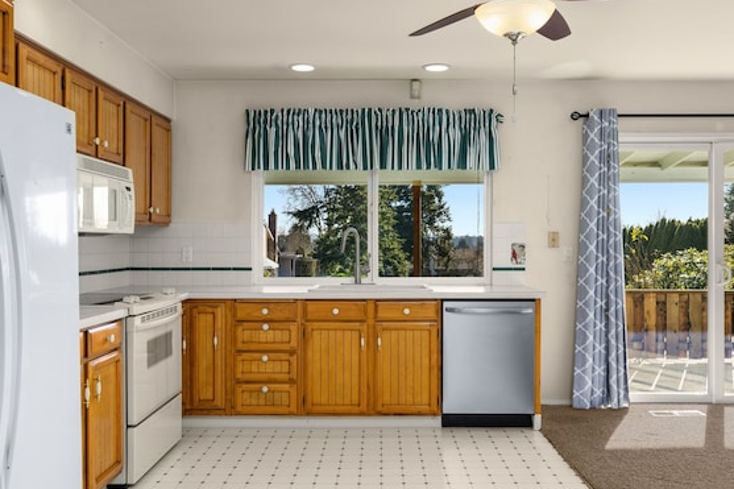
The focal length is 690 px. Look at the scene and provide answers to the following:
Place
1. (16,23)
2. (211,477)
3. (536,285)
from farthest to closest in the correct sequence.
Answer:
(536,285) > (211,477) > (16,23)

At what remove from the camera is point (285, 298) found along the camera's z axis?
460 centimetres

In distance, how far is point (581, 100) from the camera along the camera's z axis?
519 cm

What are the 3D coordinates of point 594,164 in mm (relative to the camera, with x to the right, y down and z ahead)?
(1677, -591, 5046)

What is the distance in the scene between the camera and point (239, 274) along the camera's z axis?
17.1 ft

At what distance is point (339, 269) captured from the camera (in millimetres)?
5290

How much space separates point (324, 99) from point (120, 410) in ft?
8.96

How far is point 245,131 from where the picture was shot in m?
5.19

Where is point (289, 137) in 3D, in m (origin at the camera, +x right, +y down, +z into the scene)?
(-0.57, -0.79, 5.10)

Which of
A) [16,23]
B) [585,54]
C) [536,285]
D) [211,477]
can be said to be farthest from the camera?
[536,285]

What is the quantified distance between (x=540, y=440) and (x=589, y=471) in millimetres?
622

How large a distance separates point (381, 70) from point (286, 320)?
6.11ft

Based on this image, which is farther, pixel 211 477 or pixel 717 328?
pixel 717 328

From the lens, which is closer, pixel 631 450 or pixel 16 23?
pixel 16 23

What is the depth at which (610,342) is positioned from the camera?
16.5ft

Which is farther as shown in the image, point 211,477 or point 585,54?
point 585,54

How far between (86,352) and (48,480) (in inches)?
33.4

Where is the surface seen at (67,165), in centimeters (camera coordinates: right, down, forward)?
(-104, -27, 242)

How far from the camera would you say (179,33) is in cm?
401

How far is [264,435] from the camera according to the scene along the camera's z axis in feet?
14.6

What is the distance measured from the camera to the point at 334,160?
511 cm

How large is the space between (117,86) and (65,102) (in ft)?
2.20

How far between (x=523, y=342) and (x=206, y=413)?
2.15m
